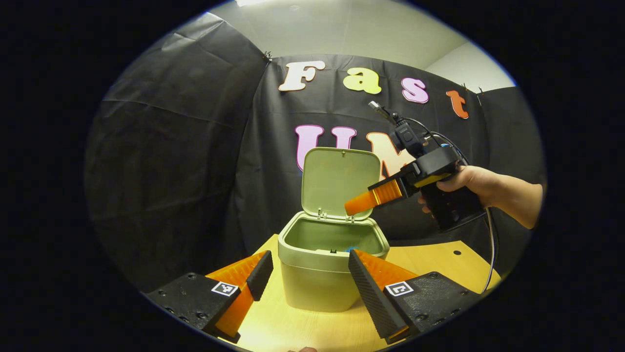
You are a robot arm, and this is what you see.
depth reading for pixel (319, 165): 0.360 m.
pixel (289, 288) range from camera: 0.245 m.
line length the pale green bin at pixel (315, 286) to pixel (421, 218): 0.770 m.
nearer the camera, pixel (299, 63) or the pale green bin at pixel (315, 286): The pale green bin at pixel (315, 286).
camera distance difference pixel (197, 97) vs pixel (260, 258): 0.283 m.
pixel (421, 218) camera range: 0.693 m.
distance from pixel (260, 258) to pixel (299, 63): 1.093 m.
